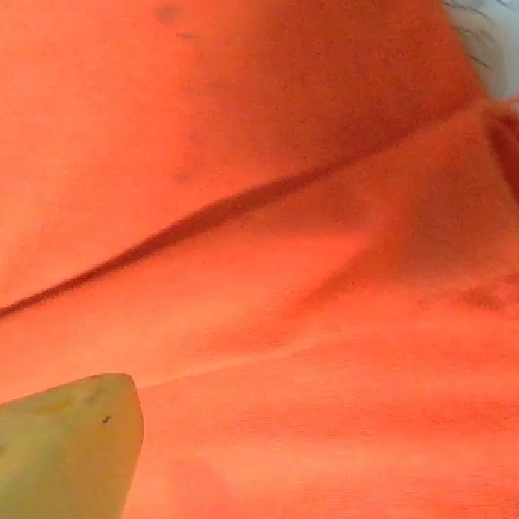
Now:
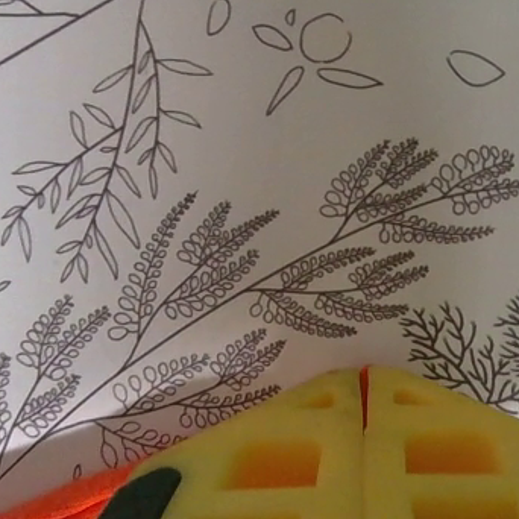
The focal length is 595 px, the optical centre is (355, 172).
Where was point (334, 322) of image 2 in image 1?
out of view
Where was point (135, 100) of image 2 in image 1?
out of view
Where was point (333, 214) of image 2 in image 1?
out of view
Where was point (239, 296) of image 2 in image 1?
out of view
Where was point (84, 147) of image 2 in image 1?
out of view
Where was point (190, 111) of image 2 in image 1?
out of view
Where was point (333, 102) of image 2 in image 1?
out of view
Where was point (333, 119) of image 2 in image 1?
out of view
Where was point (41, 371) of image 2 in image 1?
out of view
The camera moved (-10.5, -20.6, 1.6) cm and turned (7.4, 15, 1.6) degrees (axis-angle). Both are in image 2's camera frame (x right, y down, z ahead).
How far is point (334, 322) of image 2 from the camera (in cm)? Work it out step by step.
Match in image 1: out of view, so can't triangulate
Depth ≈ 9.8 cm
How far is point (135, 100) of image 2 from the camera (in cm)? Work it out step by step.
Match in image 1: out of view, so can't triangulate
Depth ≈ 9.8 cm
